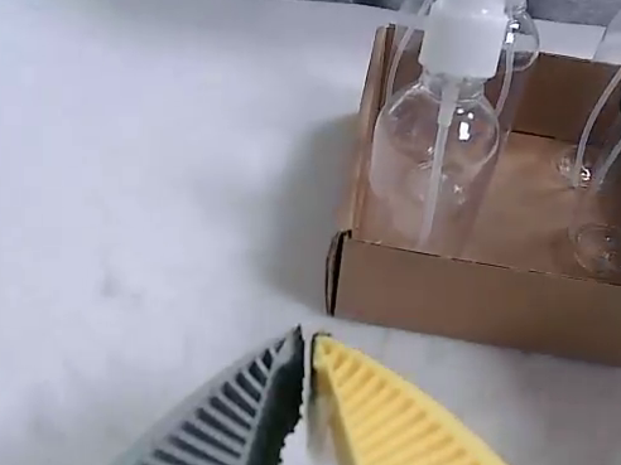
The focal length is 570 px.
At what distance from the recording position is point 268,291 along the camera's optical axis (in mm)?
239

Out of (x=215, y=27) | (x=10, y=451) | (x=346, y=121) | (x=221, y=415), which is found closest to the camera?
(x=221, y=415)

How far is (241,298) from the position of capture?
23.6 centimetres

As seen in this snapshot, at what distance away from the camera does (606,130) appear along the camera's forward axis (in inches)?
12.11

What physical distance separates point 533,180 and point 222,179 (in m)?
0.162

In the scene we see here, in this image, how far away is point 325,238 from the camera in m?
0.260

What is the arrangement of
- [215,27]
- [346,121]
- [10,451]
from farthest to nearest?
1. [215,27]
2. [346,121]
3. [10,451]

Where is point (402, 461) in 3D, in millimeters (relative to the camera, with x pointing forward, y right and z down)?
(89, 14, 36)

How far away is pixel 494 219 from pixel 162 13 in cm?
26.2

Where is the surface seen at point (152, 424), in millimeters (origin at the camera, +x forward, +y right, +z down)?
(200, -54, 66)

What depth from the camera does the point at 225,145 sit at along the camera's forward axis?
301mm

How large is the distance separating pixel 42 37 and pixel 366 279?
27.5 cm

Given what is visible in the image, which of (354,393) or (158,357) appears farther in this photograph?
(158,357)

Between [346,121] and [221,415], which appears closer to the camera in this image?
[221,415]

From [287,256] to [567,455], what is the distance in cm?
13.3

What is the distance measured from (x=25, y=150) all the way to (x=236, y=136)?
0.102 meters

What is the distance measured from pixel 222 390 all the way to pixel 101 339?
135 millimetres

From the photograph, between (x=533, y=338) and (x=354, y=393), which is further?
(x=533, y=338)

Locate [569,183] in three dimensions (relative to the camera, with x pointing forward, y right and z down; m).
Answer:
(0.296, 0.138, -0.026)

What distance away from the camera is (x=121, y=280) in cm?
24.0

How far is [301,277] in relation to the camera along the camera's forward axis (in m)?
0.244

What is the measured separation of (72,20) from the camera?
0.377m

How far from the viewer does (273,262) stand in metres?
0.249
